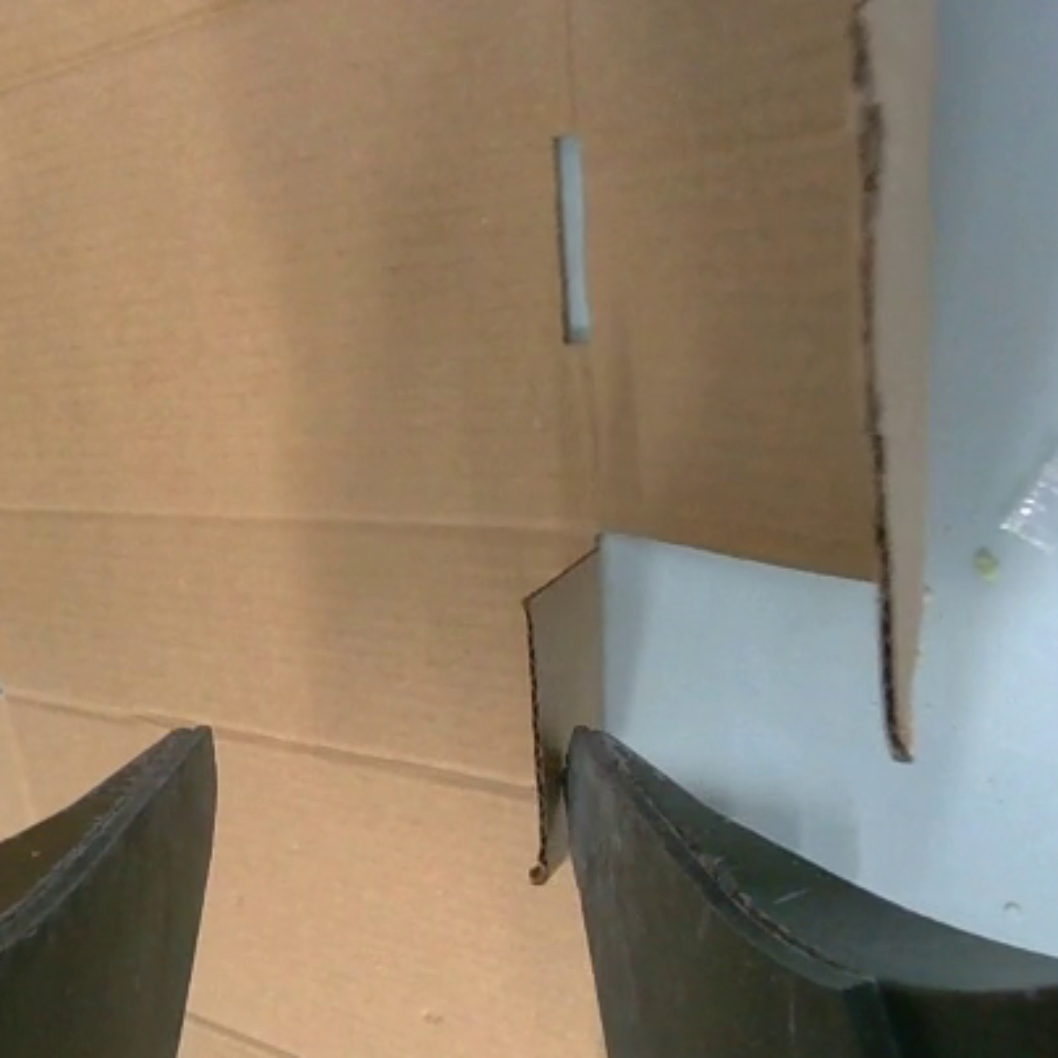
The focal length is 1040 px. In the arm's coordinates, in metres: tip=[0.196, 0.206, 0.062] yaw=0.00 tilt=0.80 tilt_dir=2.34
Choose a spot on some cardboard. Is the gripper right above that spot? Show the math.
Cardboard: pixel (284, 326)
Spot straight below the gripper: (533, 642)
Offset right in the picture ≈ -0.055 m
Offset up in the picture ≈ 0.052 m
Picture right, in the arm's axes = (cos(yaw), sin(yaw)) = (cos(0.00), sin(0.00)) = (1.000, 0.000)
Picture up, in the arm's axes = (-sin(yaw), cos(yaw)) = (0.000, 1.000)
Move = offset right * picture right + offset up * picture up = -0.055 * (1.000, 0.000) + 0.052 * (0.000, 1.000) = (-0.055, 0.052) m
Target = tip + move = (0.196, 0.206) + (-0.055, 0.052) = (0.141, 0.258) m
Length of the move = sqrt((-0.055)^2 + 0.052^2) = 0.076 m
Lined up (within 0.02 m)? 0.076 >= 0.02, so no
